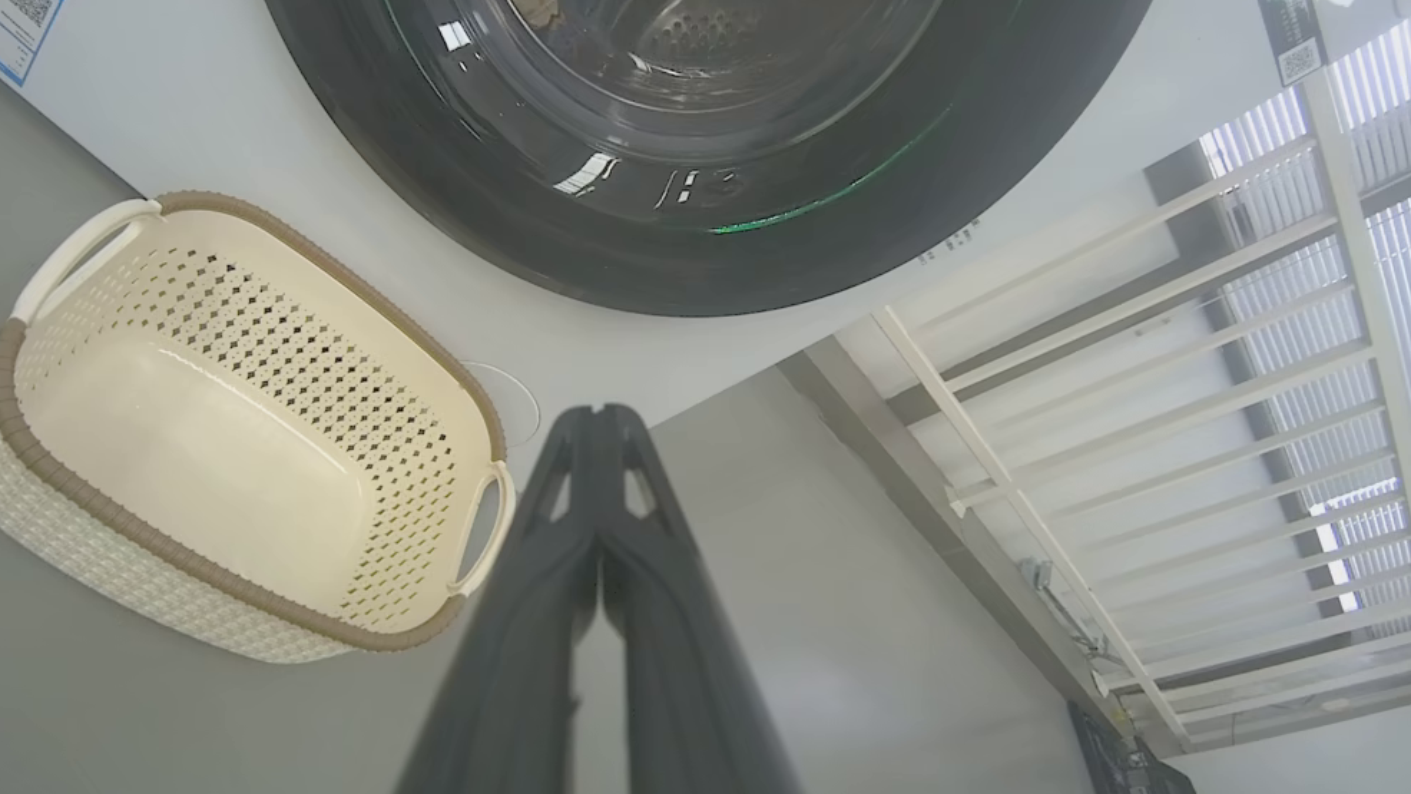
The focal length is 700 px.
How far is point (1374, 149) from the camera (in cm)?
109.0
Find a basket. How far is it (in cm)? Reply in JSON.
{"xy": [238, 447], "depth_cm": 50.8}
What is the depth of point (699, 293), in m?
0.45
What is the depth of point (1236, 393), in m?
1.37
